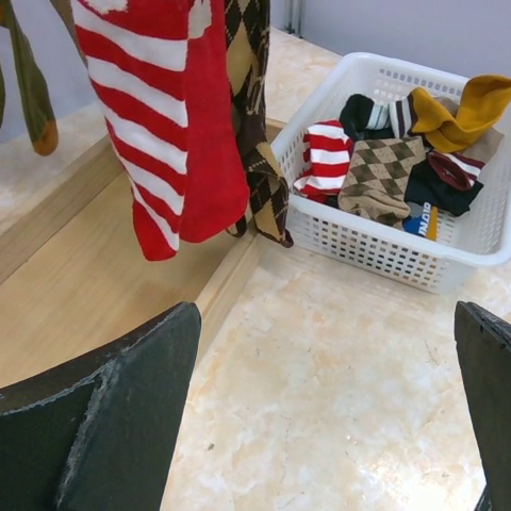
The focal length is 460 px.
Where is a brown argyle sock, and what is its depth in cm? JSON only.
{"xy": [382, 162], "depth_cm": 56.9}
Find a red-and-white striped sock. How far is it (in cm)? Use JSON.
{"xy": [329, 153], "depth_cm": 53.5}
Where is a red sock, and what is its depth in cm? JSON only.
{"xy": [216, 180], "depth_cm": 33.6}
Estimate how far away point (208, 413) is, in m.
0.399
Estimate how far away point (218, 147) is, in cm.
32.1
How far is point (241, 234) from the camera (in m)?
0.476
